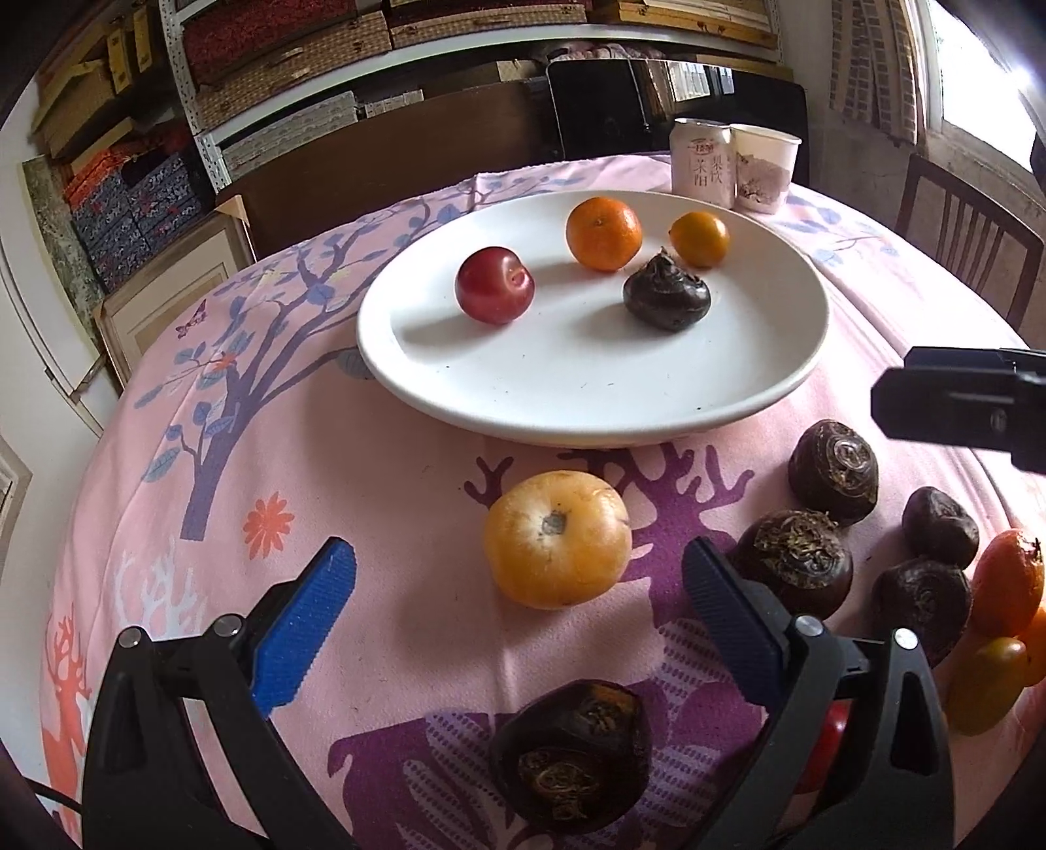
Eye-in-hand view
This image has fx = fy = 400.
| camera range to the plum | 18.7 centimetres |
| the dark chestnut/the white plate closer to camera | the dark chestnut |
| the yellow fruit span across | 4.0 centimetres |
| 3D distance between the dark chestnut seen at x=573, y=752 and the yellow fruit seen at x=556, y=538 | 5.7 centimetres |
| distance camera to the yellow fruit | 10.2 centimetres |
